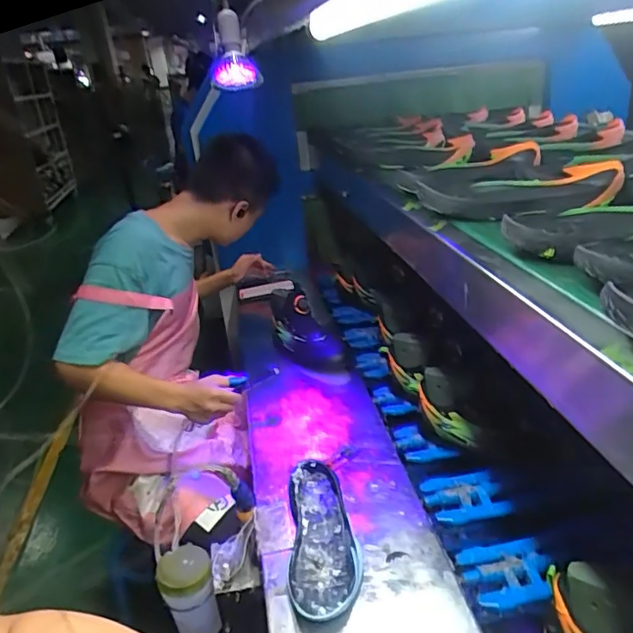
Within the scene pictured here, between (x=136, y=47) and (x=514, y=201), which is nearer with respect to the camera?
(x=514, y=201)

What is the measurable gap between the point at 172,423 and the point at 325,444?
1.196ft

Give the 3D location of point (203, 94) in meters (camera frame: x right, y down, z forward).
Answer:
(-0.213, -0.420, 1.001)

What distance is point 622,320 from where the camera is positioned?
37.4cm

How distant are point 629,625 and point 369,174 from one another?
92.6 cm

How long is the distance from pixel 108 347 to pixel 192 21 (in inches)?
23.26

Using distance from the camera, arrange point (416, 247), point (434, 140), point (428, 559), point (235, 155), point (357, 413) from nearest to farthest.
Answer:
1. point (428, 559)
2. point (416, 247)
3. point (357, 413)
4. point (235, 155)
5. point (434, 140)

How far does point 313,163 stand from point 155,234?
677 mm

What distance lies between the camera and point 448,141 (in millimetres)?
1143

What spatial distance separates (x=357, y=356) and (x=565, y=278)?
2.541 ft

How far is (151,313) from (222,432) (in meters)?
0.368

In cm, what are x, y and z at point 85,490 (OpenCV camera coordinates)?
(-47.4, 35.8, 108.3)

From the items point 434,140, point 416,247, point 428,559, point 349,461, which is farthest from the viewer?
point 434,140

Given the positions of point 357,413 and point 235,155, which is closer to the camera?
point 357,413

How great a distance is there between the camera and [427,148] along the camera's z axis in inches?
48.40

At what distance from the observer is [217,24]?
0.866 metres

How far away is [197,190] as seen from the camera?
3.869 ft

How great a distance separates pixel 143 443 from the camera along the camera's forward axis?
1.055 m

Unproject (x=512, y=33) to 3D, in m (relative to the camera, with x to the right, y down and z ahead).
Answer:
(0.576, -0.830, 1.546)

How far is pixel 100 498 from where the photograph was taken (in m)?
1.072

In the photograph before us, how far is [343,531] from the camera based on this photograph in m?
0.735

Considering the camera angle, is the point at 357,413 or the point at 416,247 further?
the point at 357,413

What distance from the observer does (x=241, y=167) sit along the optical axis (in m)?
1.146
